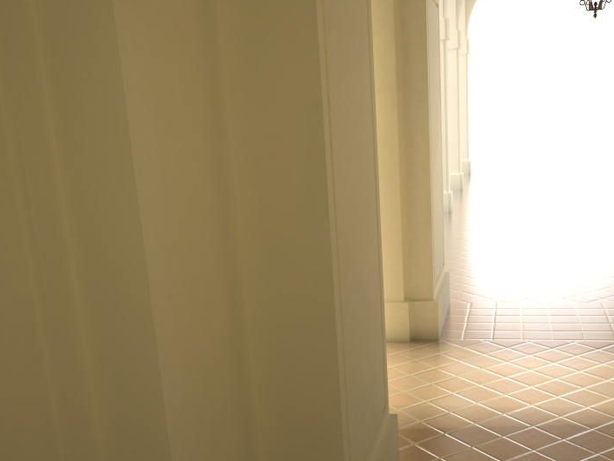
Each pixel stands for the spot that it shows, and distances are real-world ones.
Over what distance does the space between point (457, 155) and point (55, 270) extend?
18.5 metres

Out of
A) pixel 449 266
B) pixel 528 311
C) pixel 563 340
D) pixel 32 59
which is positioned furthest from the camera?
pixel 449 266

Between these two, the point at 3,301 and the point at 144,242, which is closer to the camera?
the point at 3,301

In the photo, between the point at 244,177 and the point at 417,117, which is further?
the point at 417,117

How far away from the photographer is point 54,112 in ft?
8.93

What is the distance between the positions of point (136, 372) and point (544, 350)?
221 inches

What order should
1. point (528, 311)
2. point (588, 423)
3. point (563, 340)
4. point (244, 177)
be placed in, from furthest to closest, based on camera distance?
point (528, 311) > point (563, 340) > point (588, 423) > point (244, 177)

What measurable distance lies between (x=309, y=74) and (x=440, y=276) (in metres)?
5.74

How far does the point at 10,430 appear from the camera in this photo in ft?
8.03

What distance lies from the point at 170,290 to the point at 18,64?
3.14 feet

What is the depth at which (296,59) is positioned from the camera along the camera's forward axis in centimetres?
348

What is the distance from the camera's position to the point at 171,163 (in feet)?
9.79

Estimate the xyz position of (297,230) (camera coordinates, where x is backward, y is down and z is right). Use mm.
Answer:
(-3619, 0, -44)

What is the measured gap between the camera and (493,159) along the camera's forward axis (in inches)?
1133

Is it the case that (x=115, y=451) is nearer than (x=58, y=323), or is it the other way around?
(x=58, y=323)

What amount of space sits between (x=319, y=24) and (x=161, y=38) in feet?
2.69

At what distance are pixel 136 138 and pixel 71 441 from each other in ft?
3.73

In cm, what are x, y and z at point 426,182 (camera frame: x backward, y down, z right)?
(-792, -48, 121)

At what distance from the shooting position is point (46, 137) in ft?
8.84

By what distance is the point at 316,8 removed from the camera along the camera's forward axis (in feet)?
11.2

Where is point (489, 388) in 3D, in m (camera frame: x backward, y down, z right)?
(-6.66, 1.39, 1.60)

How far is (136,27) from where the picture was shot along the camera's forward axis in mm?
2755

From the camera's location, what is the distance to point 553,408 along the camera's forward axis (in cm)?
615
